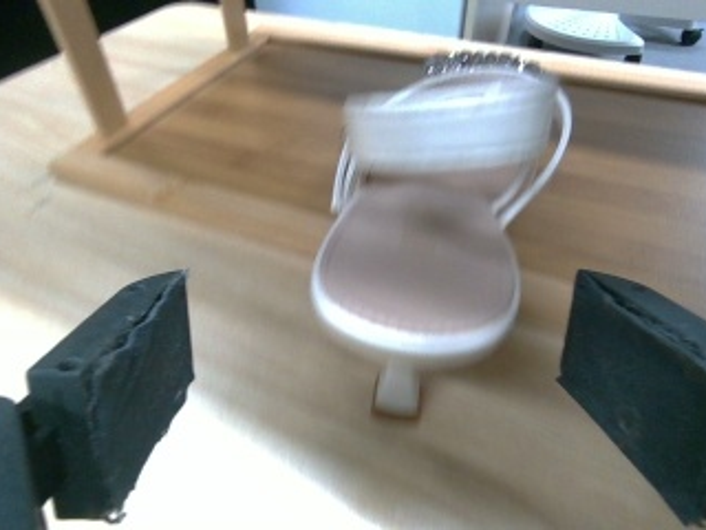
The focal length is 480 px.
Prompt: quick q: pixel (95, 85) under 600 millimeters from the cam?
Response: yes

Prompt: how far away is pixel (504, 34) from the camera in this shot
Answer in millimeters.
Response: The camera is separated from pixel (504, 34) by 1708 millimeters.

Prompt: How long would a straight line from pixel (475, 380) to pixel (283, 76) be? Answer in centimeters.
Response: The actual distance between pixel (475, 380) and pixel (283, 76) is close to 26.1 centimeters.

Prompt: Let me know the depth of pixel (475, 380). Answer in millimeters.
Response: The distance between the lens and pixel (475, 380) is 168 millimeters.

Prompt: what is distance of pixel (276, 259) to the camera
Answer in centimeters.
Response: From the viewpoint of this photo, pixel (276, 259) is 21.4 centimeters away.

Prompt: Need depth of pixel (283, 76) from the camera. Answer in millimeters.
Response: The distance from the camera to pixel (283, 76) is 338 millimeters.

